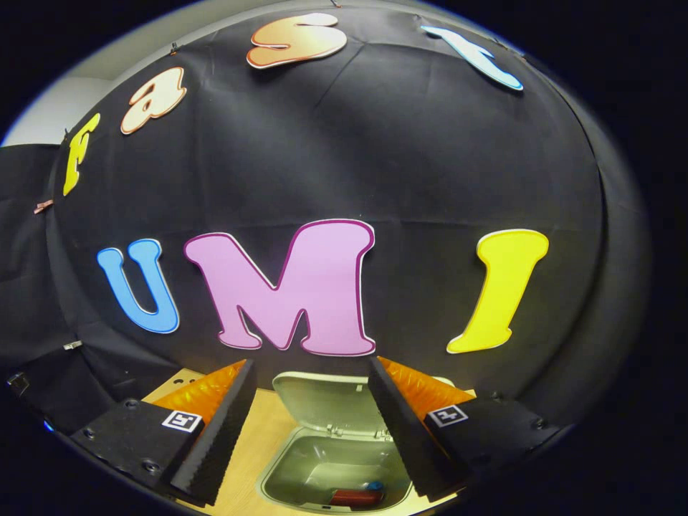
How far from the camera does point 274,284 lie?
15.64 inches

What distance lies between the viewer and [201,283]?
405 millimetres

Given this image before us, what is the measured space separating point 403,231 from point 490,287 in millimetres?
205

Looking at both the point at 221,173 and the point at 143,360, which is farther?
the point at 143,360

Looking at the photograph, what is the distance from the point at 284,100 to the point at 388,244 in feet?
1.05

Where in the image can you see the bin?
(294,476)

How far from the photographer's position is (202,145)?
0.32 metres

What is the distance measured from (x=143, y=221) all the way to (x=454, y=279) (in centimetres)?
63.2

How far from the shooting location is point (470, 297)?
37.4 centimetres

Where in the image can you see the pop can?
(354,497)

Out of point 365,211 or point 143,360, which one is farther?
point 143,360

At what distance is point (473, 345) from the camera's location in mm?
417

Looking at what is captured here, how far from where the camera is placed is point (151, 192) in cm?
33.7

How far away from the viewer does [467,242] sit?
33.7cm

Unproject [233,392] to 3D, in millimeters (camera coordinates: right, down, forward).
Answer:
(-54, 79, 90)

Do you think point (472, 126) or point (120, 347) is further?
point (120, 347)

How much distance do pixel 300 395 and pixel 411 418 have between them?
17.0 cm

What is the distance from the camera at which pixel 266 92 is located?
28.4 cm

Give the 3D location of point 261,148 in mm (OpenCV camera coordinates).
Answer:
(-125, -203, 317)

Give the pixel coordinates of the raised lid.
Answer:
(330, 405)
